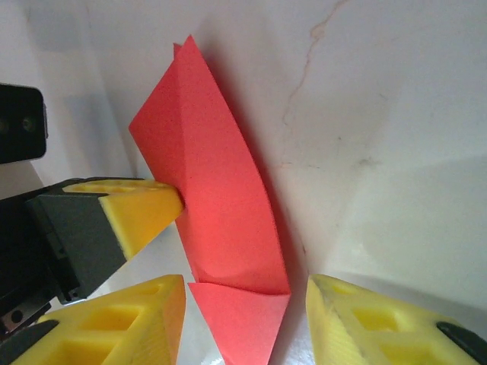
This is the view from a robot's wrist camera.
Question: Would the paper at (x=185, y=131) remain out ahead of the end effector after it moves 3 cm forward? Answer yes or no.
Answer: yes

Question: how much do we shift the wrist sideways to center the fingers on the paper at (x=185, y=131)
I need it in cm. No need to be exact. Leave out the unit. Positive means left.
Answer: 3

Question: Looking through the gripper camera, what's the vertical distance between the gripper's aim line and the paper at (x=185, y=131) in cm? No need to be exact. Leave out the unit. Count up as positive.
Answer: 3

